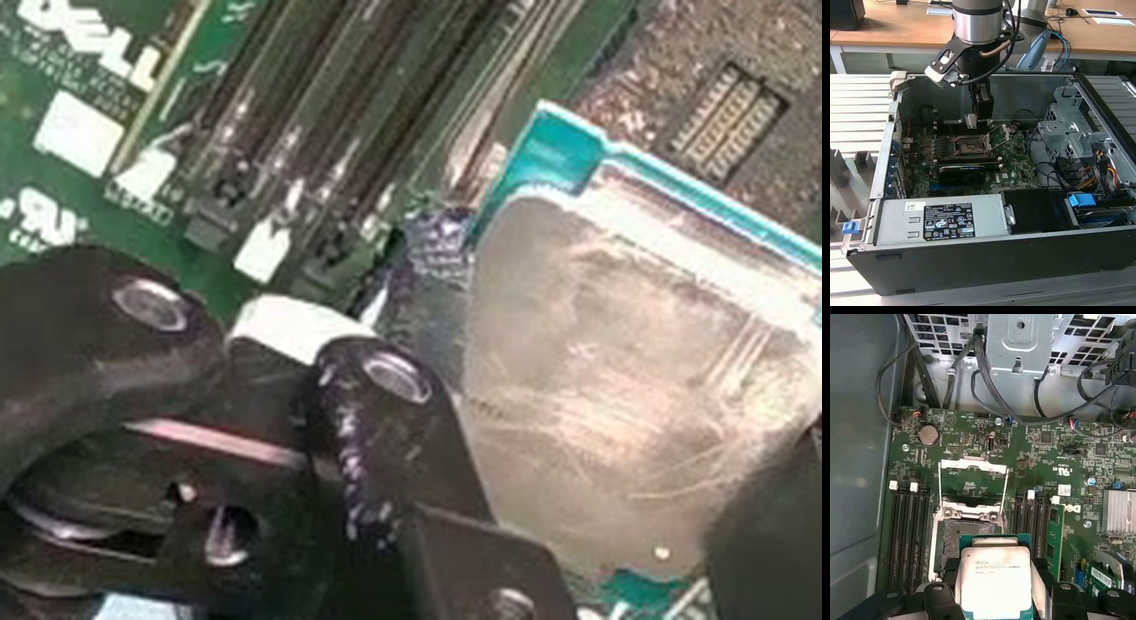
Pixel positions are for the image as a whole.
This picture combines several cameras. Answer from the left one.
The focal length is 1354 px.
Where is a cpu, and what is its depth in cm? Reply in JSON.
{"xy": [637, 363], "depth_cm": 14.4}
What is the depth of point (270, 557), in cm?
10.9
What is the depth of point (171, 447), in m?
0.102
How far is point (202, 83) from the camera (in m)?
0.220
